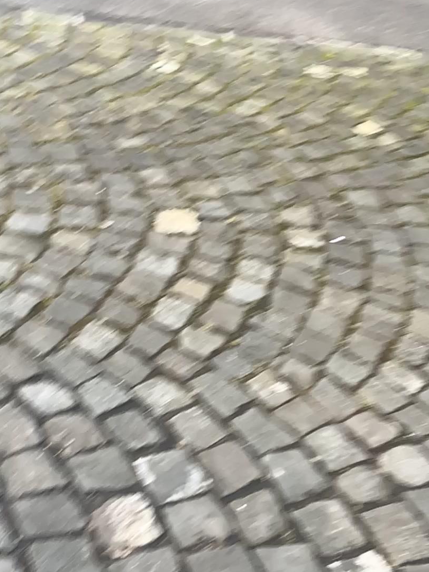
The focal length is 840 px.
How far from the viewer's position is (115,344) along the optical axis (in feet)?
5.26

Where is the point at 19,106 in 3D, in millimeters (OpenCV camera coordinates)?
(-560, -515, 2451)

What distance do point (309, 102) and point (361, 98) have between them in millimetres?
236

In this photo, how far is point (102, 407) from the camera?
1.45 metres

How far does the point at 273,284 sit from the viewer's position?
187cm

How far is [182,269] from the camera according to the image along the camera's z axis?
1859 mm

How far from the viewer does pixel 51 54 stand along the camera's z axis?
9.36ft

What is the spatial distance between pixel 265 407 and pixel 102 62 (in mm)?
1720

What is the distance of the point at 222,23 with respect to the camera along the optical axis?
11.3ft

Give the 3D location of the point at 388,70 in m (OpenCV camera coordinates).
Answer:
(0.67, -0.83, 3.32)

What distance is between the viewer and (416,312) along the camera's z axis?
6.15ft

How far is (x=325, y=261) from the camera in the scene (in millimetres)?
1991

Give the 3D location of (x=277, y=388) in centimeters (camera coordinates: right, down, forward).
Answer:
(12, 19, 157)

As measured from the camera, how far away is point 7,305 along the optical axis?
5.39 feet

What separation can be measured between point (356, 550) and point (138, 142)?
1.42m
